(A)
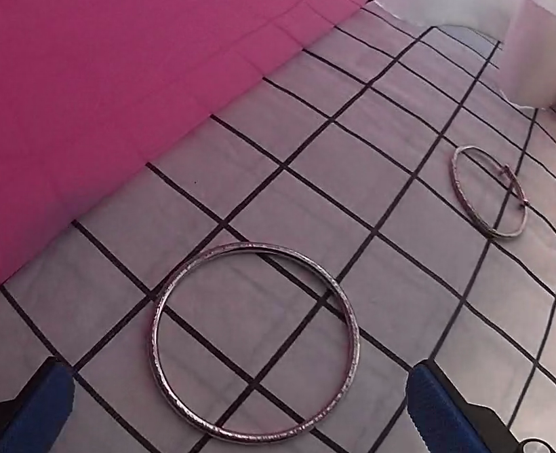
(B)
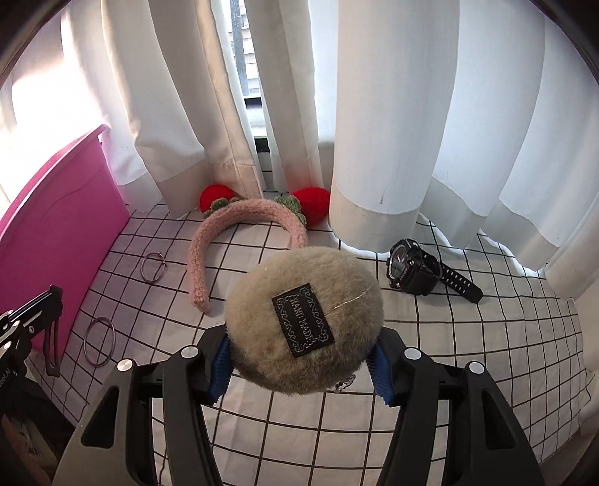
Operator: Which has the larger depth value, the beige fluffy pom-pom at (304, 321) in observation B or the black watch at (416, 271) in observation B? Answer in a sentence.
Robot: I'd go with the black watch.
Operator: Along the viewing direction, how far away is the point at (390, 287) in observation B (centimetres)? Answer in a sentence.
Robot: It's 24.8cm away.
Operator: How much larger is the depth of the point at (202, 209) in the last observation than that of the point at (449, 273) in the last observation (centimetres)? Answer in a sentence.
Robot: Depth difference is 6.3cm.
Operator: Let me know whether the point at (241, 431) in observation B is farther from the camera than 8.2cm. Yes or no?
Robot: Yes
